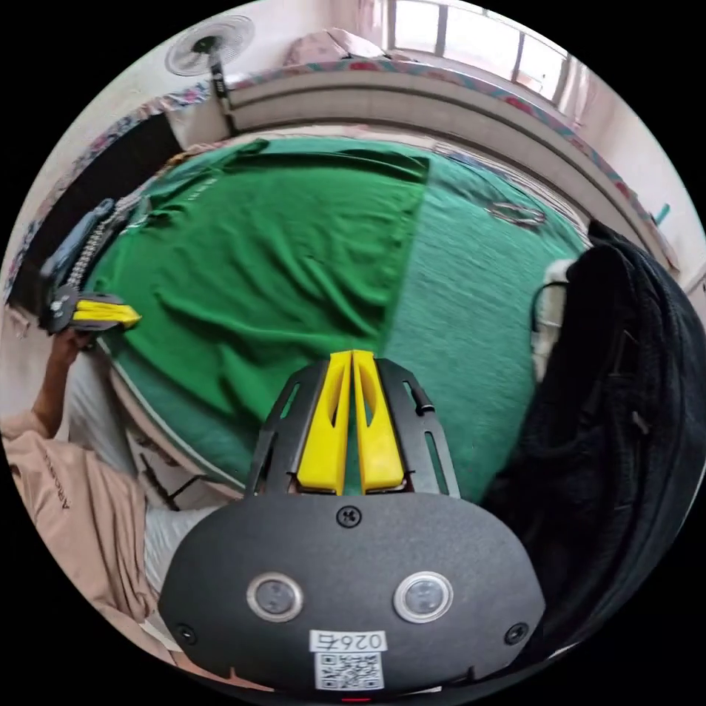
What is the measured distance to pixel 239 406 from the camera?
0.230 meters

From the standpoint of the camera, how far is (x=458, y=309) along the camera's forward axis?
272 millimetres

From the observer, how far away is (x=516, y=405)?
0.755ft

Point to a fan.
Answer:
(209, 39)

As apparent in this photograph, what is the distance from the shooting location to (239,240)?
31.6 centimetres

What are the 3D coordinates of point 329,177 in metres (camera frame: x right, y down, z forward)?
(-0.053, -0.392, 0.373)

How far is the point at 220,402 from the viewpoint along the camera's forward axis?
230mm

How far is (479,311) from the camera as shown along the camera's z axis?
27.2 centimetres

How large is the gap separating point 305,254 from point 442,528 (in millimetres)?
337

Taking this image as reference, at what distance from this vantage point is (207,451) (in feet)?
0.697

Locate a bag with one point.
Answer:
(627, 383)

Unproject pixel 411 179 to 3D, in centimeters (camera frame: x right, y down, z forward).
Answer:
(13.1, -39.7, 37.2)

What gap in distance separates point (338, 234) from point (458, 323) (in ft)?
0.759

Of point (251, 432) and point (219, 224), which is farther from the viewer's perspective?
point (219, 224)

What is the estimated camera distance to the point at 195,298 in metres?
0.283

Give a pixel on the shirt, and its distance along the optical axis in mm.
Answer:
(280, 250), 302 mm

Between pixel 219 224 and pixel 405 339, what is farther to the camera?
pixel 219 224

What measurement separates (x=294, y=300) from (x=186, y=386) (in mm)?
197

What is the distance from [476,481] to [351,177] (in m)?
0.592
